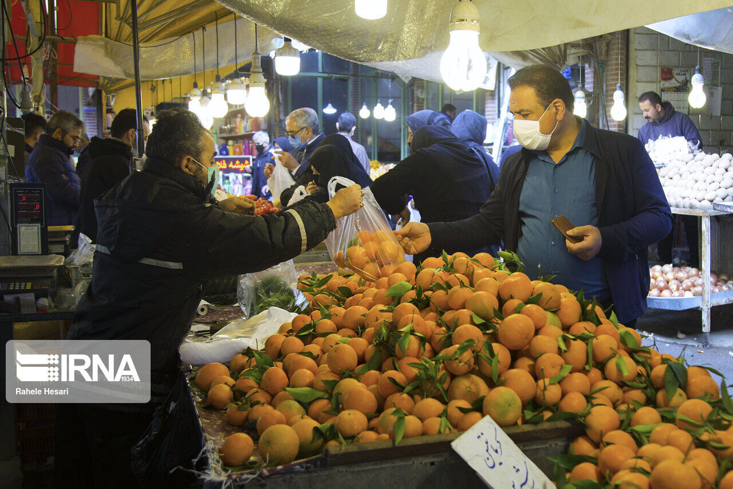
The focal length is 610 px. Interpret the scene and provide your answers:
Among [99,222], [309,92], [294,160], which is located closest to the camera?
[99,222]

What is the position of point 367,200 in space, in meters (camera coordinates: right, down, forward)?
(0.00, -0.19, 2.73)

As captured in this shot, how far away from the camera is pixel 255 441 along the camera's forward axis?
59.9 inches

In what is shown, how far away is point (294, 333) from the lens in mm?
2084

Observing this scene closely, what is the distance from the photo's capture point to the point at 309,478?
4.24ft

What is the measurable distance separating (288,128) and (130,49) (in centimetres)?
271

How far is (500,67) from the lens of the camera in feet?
44.2

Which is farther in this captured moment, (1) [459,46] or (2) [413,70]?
(2) [413,70]

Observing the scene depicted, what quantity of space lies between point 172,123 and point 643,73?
31.4 ft

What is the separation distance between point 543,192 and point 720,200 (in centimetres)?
385

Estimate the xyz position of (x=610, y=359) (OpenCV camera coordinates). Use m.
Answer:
(0.61, 0.29, 1.53)

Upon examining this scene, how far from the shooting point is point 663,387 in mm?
1486

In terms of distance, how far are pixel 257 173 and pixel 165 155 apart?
6.87 m

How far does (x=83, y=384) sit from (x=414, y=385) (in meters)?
1.40

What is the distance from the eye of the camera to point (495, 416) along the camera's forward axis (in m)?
1.37

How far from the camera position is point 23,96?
6703 millimetres

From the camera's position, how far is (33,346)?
301 centimetres

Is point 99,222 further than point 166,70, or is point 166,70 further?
point 166,70

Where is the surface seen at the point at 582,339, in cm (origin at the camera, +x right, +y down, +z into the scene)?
(56, 25, 160)

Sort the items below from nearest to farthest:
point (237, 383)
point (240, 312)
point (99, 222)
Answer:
point (237, 383)
point (99, 222)
point (240, 312)

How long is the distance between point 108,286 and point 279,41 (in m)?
4.83

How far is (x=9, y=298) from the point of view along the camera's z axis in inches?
112

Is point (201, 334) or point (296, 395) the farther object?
point (201, 334)
